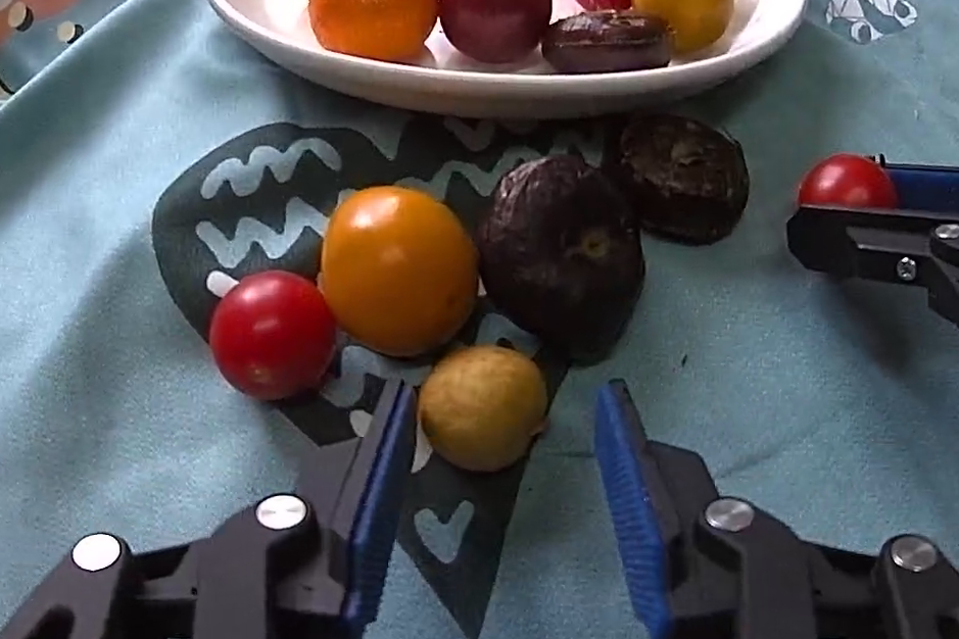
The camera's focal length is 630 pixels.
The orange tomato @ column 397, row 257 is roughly 36 millimeters across.
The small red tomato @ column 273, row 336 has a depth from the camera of 128 millimeters.
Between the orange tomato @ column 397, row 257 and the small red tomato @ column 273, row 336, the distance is 32 millimeters.
